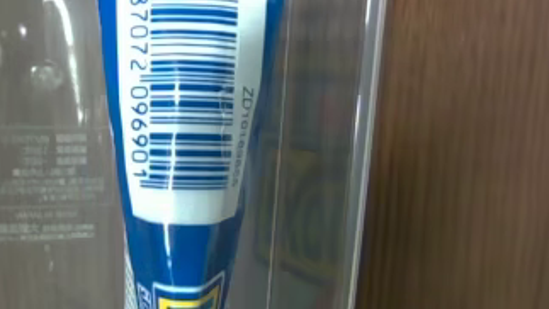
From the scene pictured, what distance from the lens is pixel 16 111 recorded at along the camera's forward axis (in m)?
0.18

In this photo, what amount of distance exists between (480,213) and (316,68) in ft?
0.35

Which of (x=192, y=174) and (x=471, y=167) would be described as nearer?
(x=192, y=174)

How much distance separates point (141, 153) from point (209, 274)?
0.02m

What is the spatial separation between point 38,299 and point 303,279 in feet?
0.36

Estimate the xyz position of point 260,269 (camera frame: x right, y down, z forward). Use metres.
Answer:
(-0.006, 0.047, 0.229)

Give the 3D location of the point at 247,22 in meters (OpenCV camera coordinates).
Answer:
(-0.003, -0.016, 0.067)

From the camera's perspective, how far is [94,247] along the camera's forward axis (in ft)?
0.65

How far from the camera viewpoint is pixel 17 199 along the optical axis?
0.18 metres

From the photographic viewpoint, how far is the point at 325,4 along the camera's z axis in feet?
0.72

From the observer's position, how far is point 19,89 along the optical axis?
18.0cm

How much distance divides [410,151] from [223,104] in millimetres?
191

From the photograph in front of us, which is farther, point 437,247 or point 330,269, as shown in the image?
point 437,247

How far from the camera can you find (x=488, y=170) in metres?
0.27

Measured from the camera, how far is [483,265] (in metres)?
0.27

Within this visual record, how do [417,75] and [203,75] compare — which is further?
[417,75]

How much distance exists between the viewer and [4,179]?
18.2 cm

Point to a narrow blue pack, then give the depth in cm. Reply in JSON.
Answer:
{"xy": [181, 80], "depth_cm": 6.4}
